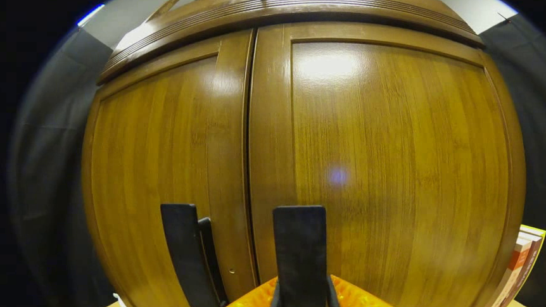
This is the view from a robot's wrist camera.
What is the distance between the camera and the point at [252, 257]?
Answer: 0.147 m from the camera.
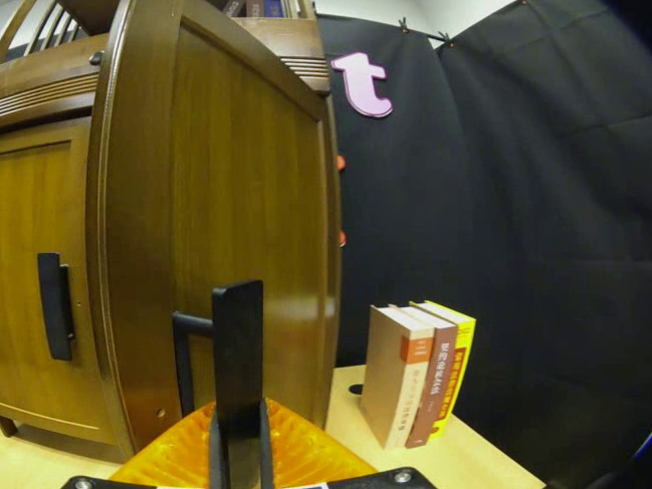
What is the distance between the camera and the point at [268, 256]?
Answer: 0.257 m from the camera.
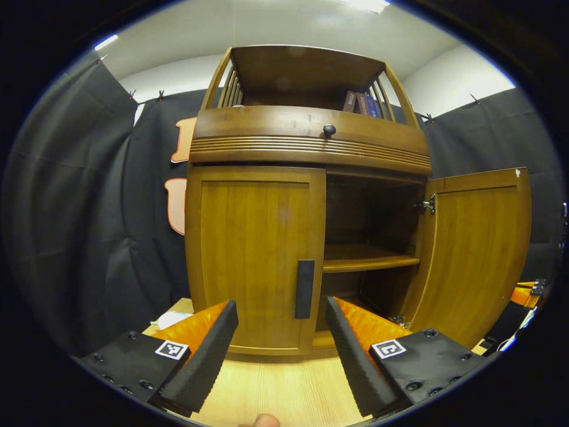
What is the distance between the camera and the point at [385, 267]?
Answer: 0.358 m from the camera.
